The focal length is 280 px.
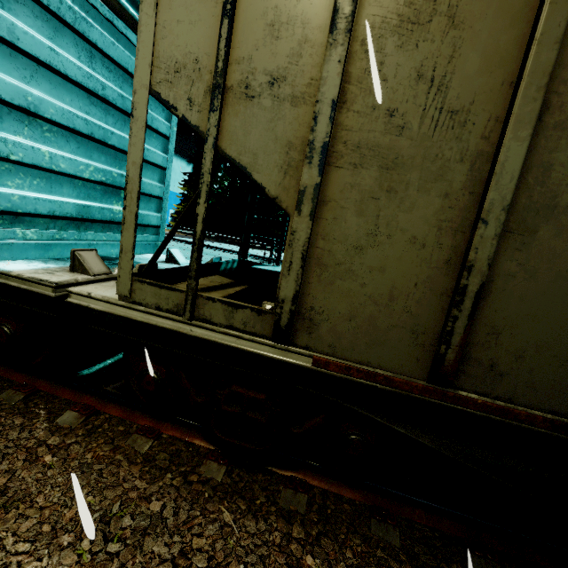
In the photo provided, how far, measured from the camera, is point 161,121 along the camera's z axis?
481 cm

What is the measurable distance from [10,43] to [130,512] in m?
4.34

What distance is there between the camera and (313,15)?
187 cm

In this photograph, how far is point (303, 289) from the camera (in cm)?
213

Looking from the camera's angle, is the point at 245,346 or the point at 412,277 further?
the point at 245,346

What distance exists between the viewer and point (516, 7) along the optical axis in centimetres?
164

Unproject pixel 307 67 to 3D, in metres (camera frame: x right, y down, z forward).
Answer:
(0.16, -1.46, 1.92)

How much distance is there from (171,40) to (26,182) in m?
2.33

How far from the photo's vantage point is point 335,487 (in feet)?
8.78

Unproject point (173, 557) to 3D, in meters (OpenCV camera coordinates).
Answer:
(-0.78, 1.94, 2.02)

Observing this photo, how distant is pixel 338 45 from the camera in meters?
1.79

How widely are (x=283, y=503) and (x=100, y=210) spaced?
4.25 metres

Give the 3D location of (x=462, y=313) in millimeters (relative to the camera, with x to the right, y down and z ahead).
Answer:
(1161, 193, 1844)

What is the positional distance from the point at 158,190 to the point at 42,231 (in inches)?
84.9

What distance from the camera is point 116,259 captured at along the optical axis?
4.22 m

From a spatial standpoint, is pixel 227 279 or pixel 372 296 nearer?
pixel 372 296

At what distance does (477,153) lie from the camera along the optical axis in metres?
1.78

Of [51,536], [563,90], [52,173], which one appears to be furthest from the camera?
[52,173]

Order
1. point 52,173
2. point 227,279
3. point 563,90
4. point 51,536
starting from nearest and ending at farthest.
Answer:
point 563,90 → point 51,536 → point 227,279 → point 52,173

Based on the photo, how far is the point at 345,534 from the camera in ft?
7.61

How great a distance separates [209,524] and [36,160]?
13.1 ft

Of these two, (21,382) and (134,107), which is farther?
(21,382)

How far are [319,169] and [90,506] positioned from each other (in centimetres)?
309
